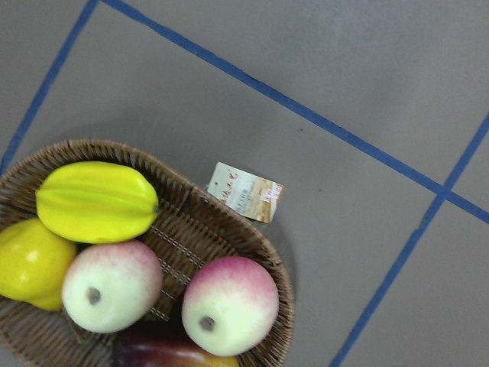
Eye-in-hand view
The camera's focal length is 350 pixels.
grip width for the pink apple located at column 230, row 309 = 7.9 centimeters
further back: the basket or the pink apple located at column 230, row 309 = the basket
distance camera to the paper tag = 35.3 centimeters
